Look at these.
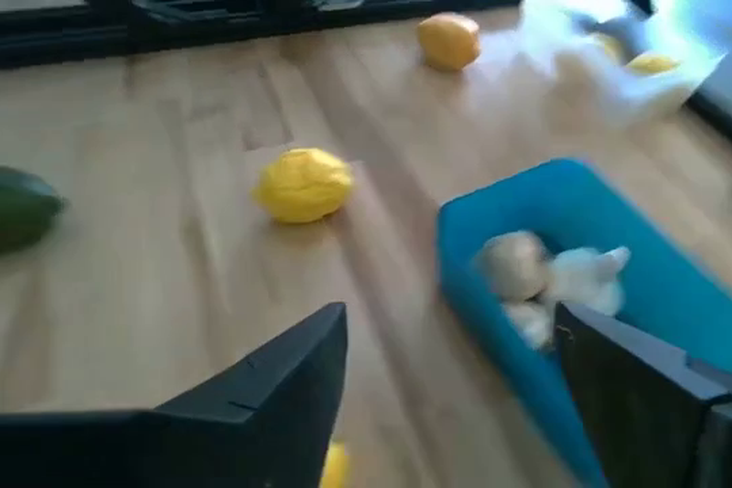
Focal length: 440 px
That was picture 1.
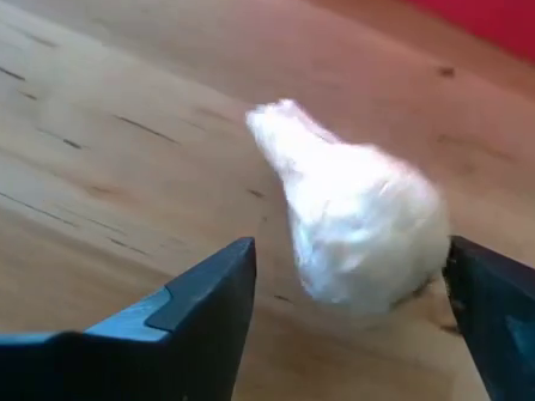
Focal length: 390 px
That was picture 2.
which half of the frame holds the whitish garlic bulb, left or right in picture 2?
right
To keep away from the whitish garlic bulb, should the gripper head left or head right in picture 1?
left
